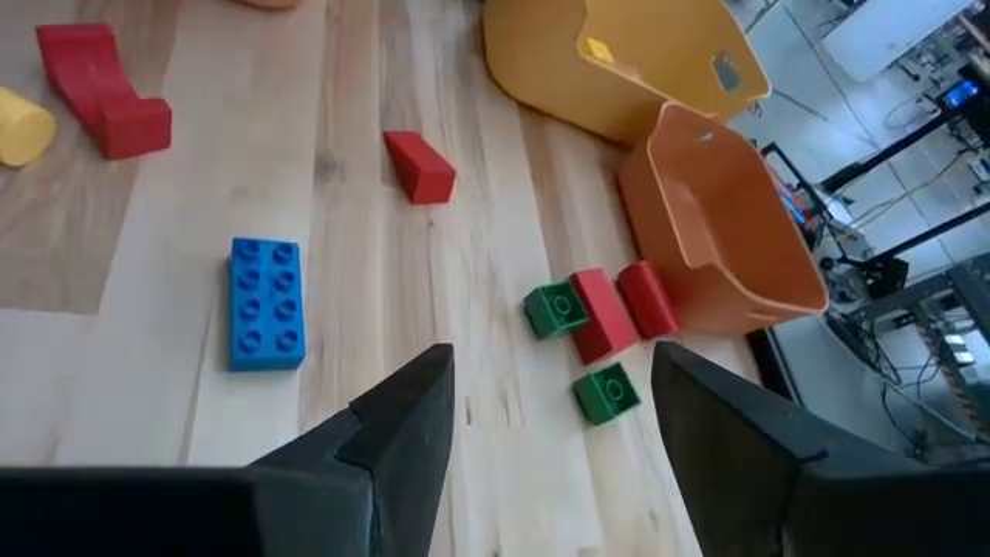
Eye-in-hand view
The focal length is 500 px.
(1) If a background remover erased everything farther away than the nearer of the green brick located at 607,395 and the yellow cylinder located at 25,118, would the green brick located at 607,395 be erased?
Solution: yes
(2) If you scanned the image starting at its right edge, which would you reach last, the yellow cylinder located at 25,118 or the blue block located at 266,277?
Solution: the yellow cylinder
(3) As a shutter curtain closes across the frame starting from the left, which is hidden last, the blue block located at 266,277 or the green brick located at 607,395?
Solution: the green brick
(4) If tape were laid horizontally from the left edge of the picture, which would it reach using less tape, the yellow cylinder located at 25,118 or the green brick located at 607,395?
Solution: the yellow cylinder
